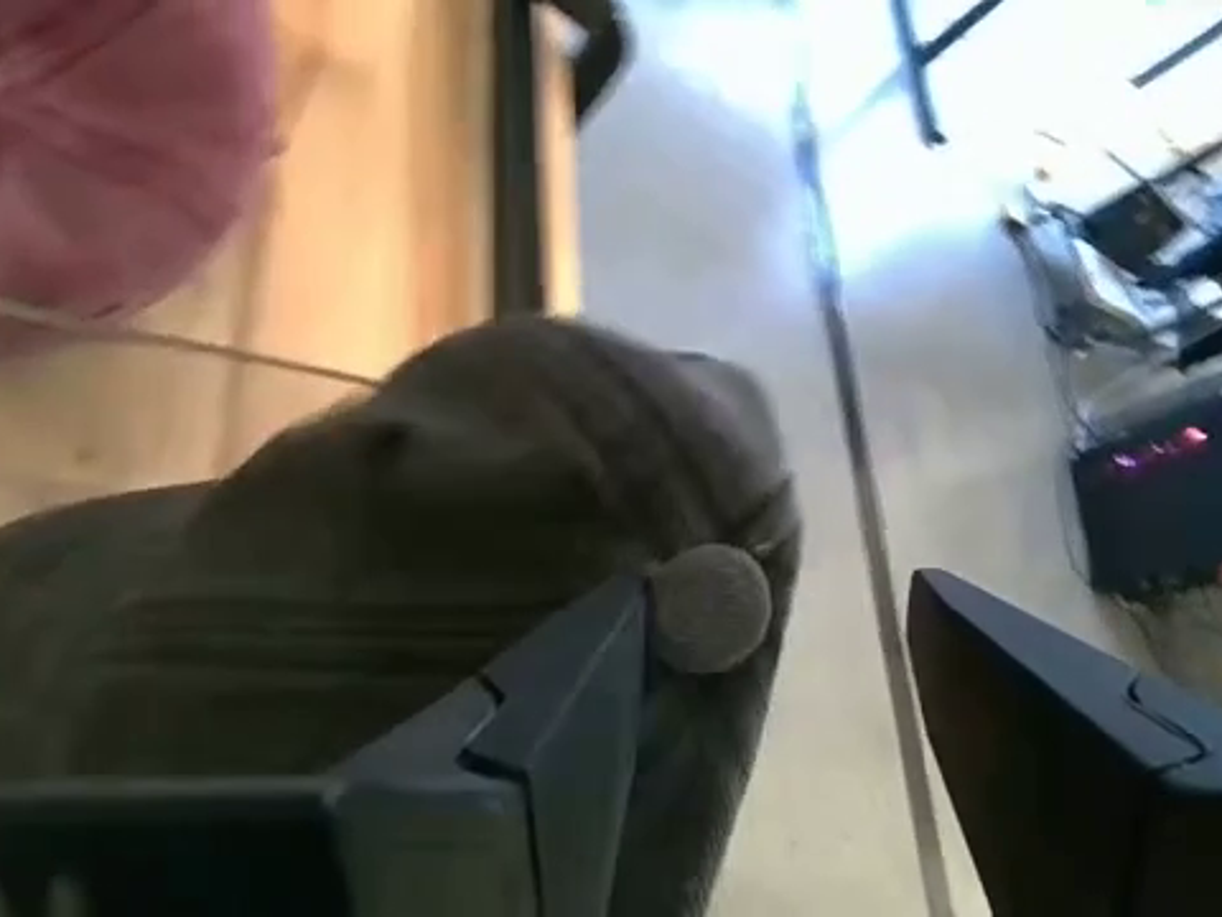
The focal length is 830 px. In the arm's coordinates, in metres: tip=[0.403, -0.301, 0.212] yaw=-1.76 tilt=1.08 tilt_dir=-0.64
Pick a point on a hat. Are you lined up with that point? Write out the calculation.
Hat: at (77, 110)
Where the gripper would land if lowered straight down: (314, 799)
Error right in the picture ≈ -0.120 m
Error up in the picture ≈ 0.151 m
Picture right, in the arm's axes = (cos(yaw), sin(yaw)) = (cos(-1.76), sin(-1.76)) = (-0.188, -0.982)
Picture up, in the arm's axes = (-sin(yaw), cos(yaw)) = (0.982, -0.188)
Move = error right × picture right + error up × picture up = -0.120 × (-0.188, -0.982) + 0.151 × (0.982, -0.188) = (0.171, 0.089) m
Goal = tip + move = (0.403, -0.301) + (0.171, 0.089) = (0.574, -0.212) m
Length of the move = √(0.171² + 0.089²) = 0.193 m
Lined up (within 0.02 m)? 0.193 ≥ 0.02, so no
